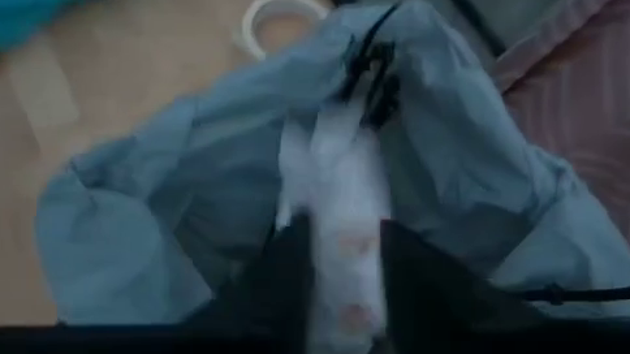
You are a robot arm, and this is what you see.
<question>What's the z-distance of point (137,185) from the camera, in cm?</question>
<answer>16.4 cm</answer>
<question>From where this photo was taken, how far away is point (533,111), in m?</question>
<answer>1.006 m</answer>
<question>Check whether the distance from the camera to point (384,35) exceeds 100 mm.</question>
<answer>Yes</answer>
